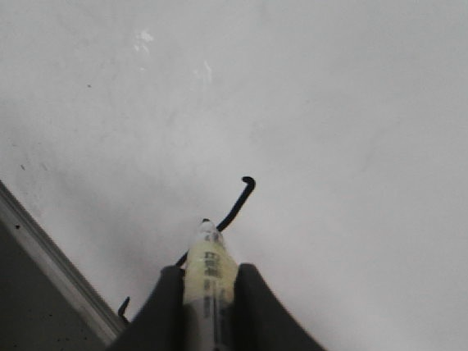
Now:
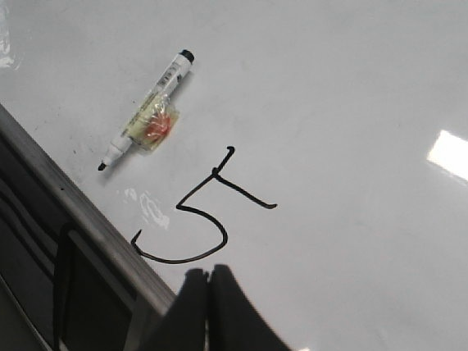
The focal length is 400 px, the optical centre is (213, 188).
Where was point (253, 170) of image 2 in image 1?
[288, 223]
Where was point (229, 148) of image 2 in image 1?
[246, 181]
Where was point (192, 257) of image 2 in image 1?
hidden
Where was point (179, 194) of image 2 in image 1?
[175, 251]
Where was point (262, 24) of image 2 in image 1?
out of view
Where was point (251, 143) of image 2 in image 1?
[282, 173]
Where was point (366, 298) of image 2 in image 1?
out of view
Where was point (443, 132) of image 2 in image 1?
out of view
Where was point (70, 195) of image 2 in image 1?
[28, 236]
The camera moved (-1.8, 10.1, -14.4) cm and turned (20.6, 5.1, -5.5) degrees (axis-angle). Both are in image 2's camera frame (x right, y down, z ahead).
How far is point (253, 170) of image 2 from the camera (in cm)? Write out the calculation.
In image 1: (288, 223)
Lens distortion: small
With the camera's turn undone = (288, 223) rotated by (-20.6, -5.1, 5.5) degrees = (246, 384)
Disparity in y = 384 - 170 = 214 px
Pixels from centre = 384 - 188 = 196 px
Depth = (focal length * move down - pixels from centre * move ahead) / disparity = (400 * 10.1 - 196 * (-14.4)) / 214 = (4040 - (-2822.4)) / 214 = 6862.4 / 214 = 32.1 cm
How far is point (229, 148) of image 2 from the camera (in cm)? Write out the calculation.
In image 1: (246, 181)
Lens distortion: small
With the camera's turn undone = (246, 181) rotated by (-20.6, -5.1, 5.5) degrees = (204, 332)
Disparity in y = 332 - 148 = 184 px
Pixels from centre = 332 - 188 = 144 px
Depth = (focal length * move down - pixels from centre * move ahead) / disparity = (400 * 10.1 - 144 * (-14.4)) / 184 = (4040 - (-2073.6)) / 184 = 6113.6 / 184 = 33.2 cm
